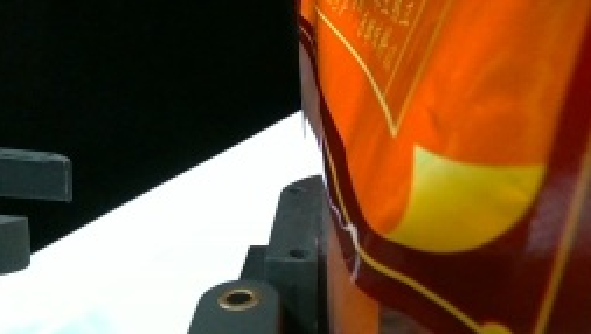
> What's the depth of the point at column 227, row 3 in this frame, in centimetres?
Around 122.3 cm.
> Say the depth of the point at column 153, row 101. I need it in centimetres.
It's about 115.5 cm away.
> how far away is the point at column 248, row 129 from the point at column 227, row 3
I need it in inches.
Straight line: 12.0 in.
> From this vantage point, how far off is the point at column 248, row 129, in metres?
It's about 1.325 m away.
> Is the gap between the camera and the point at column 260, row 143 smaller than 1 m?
yes
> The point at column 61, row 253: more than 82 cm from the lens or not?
no
